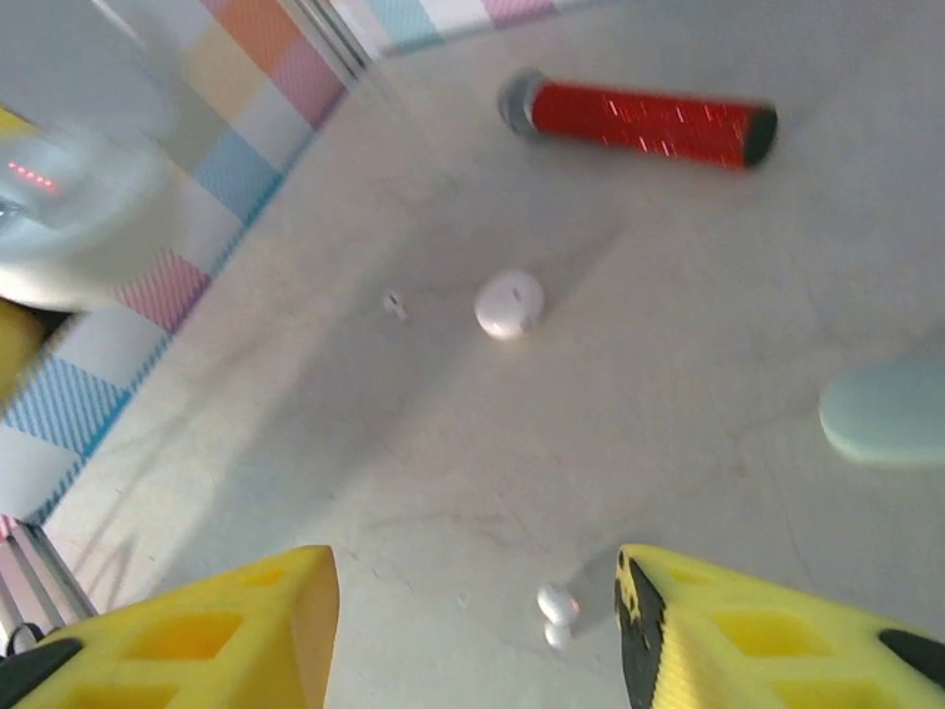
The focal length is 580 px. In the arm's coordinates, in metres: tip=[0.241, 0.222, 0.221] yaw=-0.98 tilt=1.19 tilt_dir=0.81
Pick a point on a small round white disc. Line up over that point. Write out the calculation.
Small round white disc: at (510, 302)
Where the gripper would land: below the image
Offset right in the image ≈ -0.066 m
Offset up in the image ≈ 0.239 m
Image right, in the arm's axes = (cos(yaw), sin(yaw)) = (cos(-0.98), sin(-0.98)) = (0.557, -0.830)
Image up, in the arm's axes = (-sin(yaw), cos(yaw)) = (0.830, 0.557)
Move = offset right × image right + offset up × image up = -0.066 × (0.557, -0.830) + 0.239 × (0.830, 0.557) = (0.162, 0.188) m
New position = tip + move = (0.241, 0.222) + (0.162, 0.188) = (0.403, 0.410) m
Length of the move = √(0.162² + 0.188²) = 0.248 m
Already lined up (within 0.02 m)? 0.248 ≥ 0.02, so no
